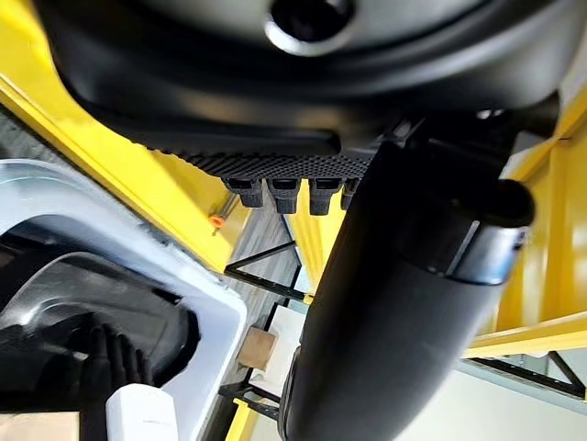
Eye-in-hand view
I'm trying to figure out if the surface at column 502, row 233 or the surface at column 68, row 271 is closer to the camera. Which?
surface at column 502, row 233
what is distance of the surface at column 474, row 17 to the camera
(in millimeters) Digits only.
37
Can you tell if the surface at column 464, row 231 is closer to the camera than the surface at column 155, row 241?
Yes.
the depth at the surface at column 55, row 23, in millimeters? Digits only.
41
